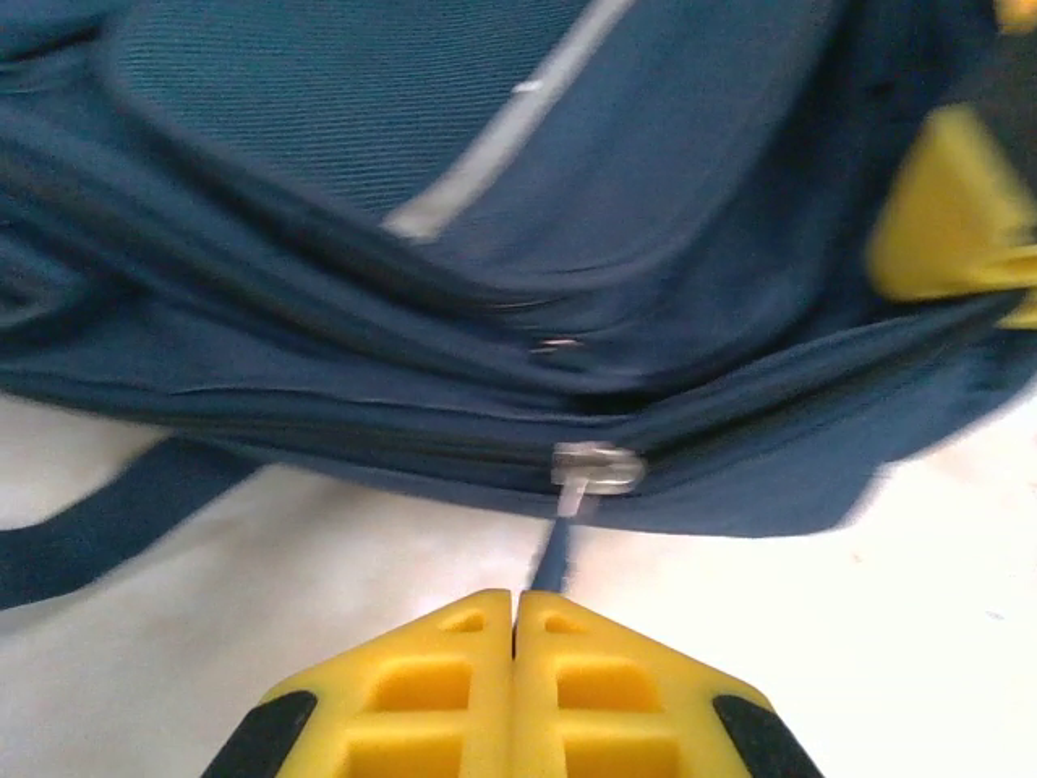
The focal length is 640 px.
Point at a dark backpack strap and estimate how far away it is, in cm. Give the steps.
Location: (52, 558)
Edges: (102, 488), (138, 551)
Span in the image = √((138 - 102)² + (551 - 488)²) = 73 px
Real span ≈ 2.0 cm
Distance from the camera = focal length · real span / span in the image = 640 · 2.0 / 73 = 17.5 cm
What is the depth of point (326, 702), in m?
0.063
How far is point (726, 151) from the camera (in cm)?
15.3
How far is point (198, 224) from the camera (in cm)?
13.3
